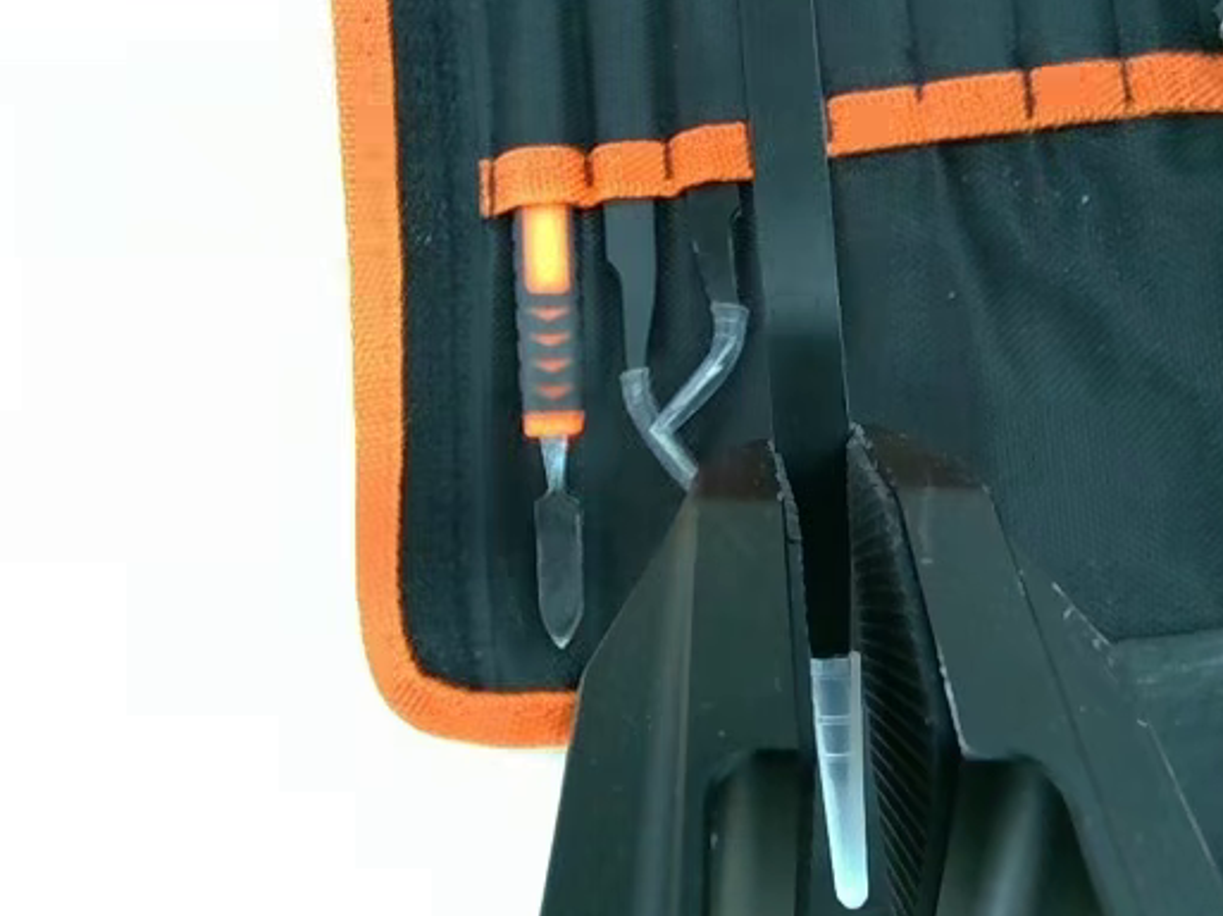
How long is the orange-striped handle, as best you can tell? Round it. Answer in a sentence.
My estimate is 4 centimetres.
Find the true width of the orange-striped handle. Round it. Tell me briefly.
Around 1 centimetre, I'd say.
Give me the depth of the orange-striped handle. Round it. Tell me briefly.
Approximately 16 centimetres.
